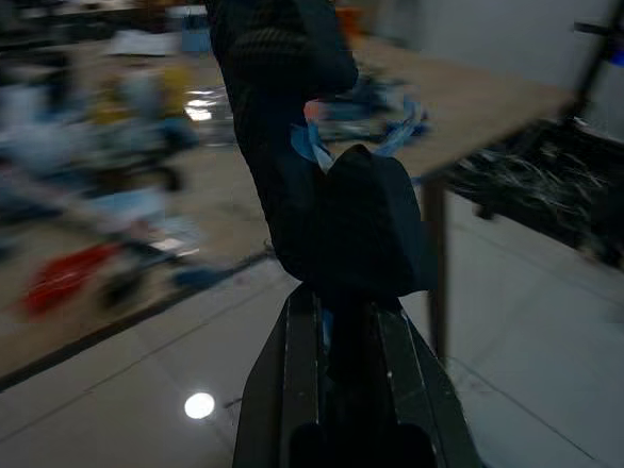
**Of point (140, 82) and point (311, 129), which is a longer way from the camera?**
point (140, 82)

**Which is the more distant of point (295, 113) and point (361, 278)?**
point (295, 113)

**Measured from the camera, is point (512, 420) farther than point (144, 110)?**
yes

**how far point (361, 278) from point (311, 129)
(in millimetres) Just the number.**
50

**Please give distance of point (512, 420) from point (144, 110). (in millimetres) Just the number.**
945

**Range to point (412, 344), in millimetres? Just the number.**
80

